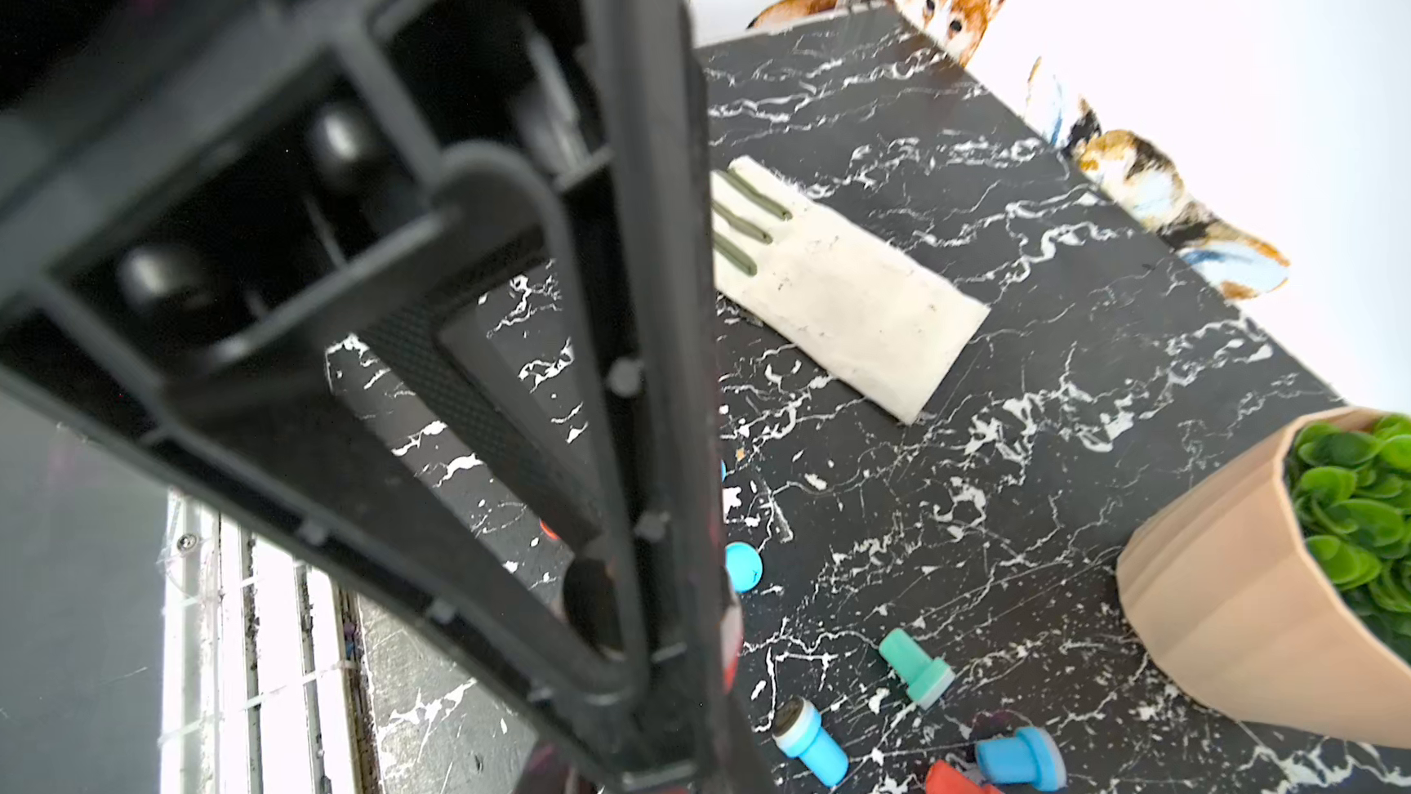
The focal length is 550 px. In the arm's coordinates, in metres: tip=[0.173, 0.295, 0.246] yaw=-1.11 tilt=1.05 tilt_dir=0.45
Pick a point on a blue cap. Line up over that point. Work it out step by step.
Blue cap: pixel (744, 554)
Spot straight below the gripper: (641, 746)
Gap right in the image ≈ 0.061 m
Gap up in the image ≈ 0.094 m
Image right, in the arm's axes = (cos(yaw), sin(yaw)) = (cos(-1.11), sin(-1.11)) = (0.445, -0.896)
Image up, in the arm's axes = (-sin(yaw), cos(yaw)) = (0.896, 0.445)
Move = gap right · image right + gap up · image up = 0.061 · (0.445, -0.896) + 0.094 · (0.896, 0.445) = (0.111, -0.013) m
Target = tip + move = (0.173, 0.295) + (0.111, -0.013) = (0.284, 0.282) m
Distance to move = √(0.111² + (-0.013)²) = 0.112 m
Lined up already (within 0.02 m)? 0.112 ≥ 0.02, so no
